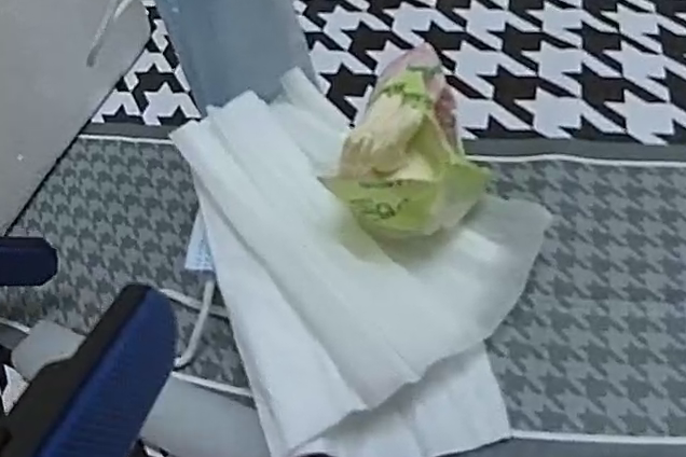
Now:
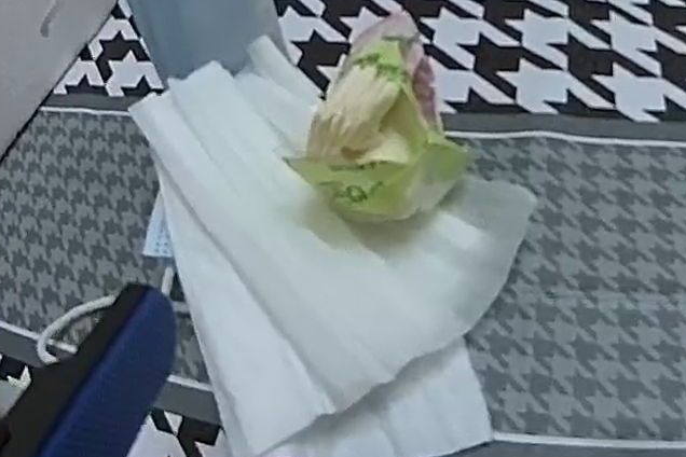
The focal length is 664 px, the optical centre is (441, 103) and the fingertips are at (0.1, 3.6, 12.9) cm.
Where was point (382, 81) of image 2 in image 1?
[407, 108]
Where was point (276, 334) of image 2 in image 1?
[312, 340]
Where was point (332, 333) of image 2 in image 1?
[364, 338]
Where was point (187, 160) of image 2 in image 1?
[226, 180]
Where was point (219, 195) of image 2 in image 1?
[258, 213]
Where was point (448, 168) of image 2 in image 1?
[469, 188]
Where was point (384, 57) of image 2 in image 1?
[409, 86]
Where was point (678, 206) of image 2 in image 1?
[685, 221]
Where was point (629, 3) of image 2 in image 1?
[639, 33]
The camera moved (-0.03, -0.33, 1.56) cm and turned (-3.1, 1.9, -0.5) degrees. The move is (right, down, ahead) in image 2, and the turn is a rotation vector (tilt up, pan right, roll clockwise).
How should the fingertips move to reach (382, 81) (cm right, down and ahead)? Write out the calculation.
In image 1: (407, 108)
Lens distortion: small
Corrected for the turn = (407, 108) rotated by (3.1, -1.9, 0.5) degrees = (385, 72)
Shift in y = 72 - 81 = -9 px, too small to triangulate
Estimated depth ≈ 18.3 cm
Right of the camera = (x - centre x) · depth / focal length = (382 - 441) · 18.3 / 664 = -1.6 cm
Down from the camera = (y - centre y) · depth / focal length = (81 - 103) · 18.3 / 664 = -0.6 cm
From the fingertips = (right, down, depth) - fingertips = (-1.6, -0.6, 18.3) - (0.1, 3.6, 12.9) = (-1.7, -4.2, 5.4) cm
Would closing now pinch that exact spot? no
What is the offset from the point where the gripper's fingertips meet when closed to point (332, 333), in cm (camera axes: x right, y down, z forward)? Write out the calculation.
In image 1: (364, 338)
Lens distortion: small
Corrected for the turn = (364, 338) rotated by (3.1, -1.9, 0.5) degrees = (341, 298)
Shift in y = 298 - 333 = -35 px
Pixels from centre = 298 - 103 = 195 px
Depth = (focal length · move down - pixels from centre · move ahead) / shift = (664 · (-0.33) - 195 · 1.56) / (-35) = (-219.12 - 304.2) / (-35) = -523.32 / (-35) = 15.0 cm
Right of the camera ≈ -2.6 cm
Down from the camera ≈ 5.5 cm
From the fingertips = (right, down, depth) - fingertips = (-2.6, 5.5, 15.0) - (0.1, 3.6, 12.9) = (-2.7, 1.9, 2.1) cm
Would closing now pinch that exact spot? no
